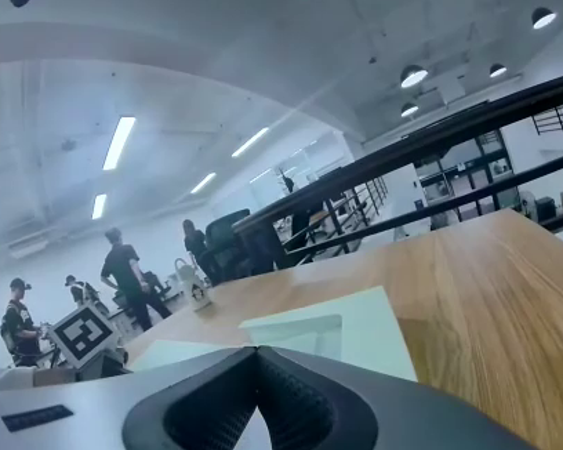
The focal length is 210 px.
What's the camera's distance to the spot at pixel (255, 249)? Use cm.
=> I'd estimate 108.7 cm.
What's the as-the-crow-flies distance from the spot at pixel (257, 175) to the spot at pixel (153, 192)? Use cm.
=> 276.9 cm or so.
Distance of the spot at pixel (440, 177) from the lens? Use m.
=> Estimated at 5.868 m.
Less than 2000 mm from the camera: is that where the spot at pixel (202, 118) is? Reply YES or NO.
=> NO
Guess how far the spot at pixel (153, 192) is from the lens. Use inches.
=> It's 190.3 in away.
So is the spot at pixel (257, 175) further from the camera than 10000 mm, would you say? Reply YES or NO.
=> NO
